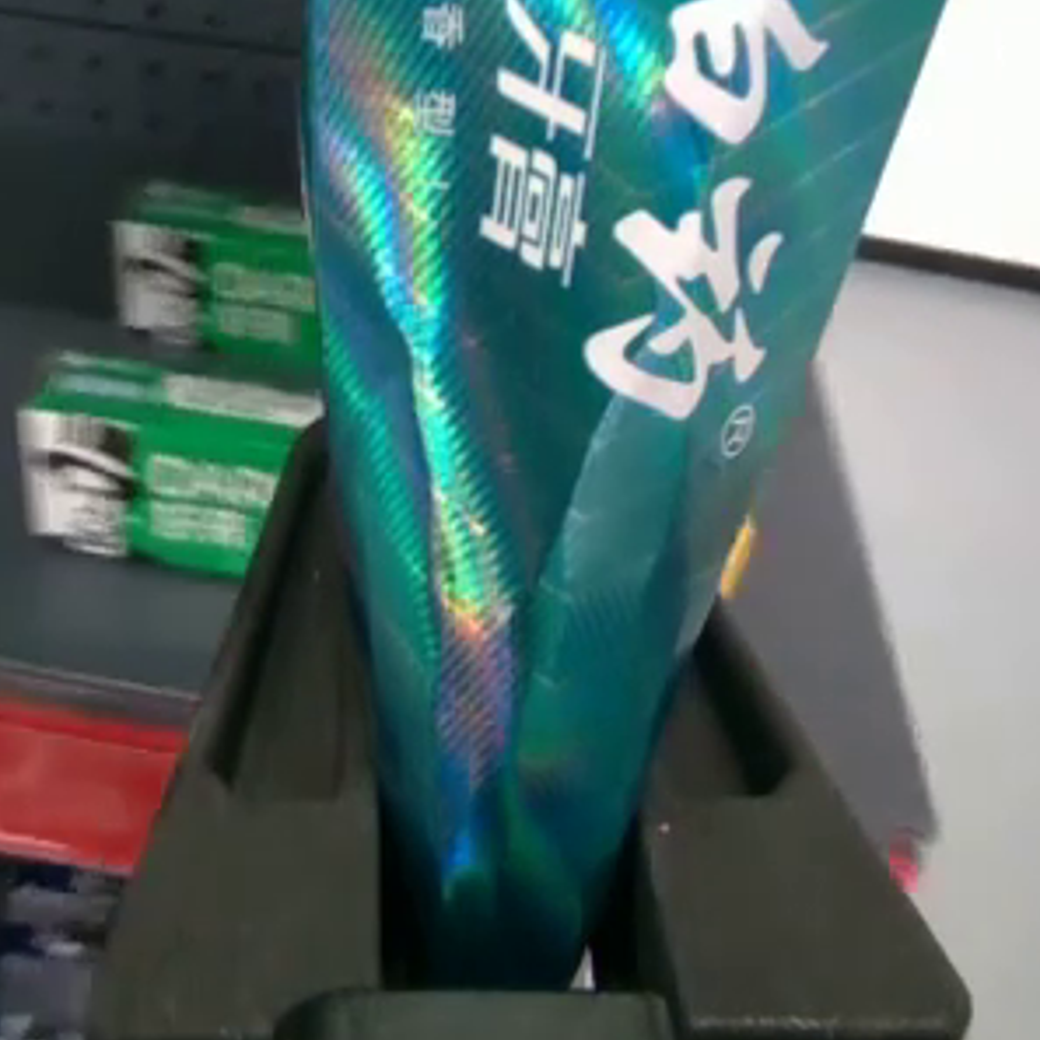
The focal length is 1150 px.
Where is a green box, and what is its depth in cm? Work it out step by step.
Position in the image: (155, 446)
Endpoints: (142, 556), (177, 374)
Span in the image = √((177 − 142)² + (556 − 374)²) = 185 px
Real span ≈ 5.1 cm
Distance from the camera = focal length × real span ÷ span in the image = 1150 × 5.1 ÷ 185 = 31.7 cm
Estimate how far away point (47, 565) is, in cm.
31.1
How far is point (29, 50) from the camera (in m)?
0.48
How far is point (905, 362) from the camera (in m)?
1.94
